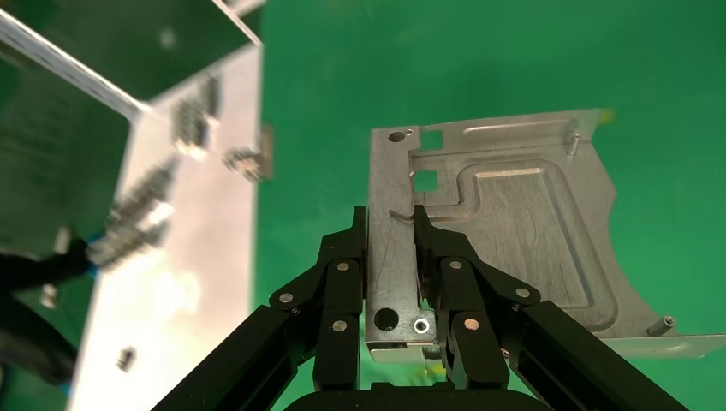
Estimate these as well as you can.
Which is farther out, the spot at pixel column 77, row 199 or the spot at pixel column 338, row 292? The spot at pixel column 77, row 199
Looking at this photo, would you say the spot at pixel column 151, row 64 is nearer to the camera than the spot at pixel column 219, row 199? No
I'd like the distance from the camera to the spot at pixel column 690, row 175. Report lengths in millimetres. Approx. 269mm
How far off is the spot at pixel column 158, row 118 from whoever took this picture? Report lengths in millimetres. Approx. 840mm
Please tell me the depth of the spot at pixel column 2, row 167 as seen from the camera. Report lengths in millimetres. Approx. 2341mm
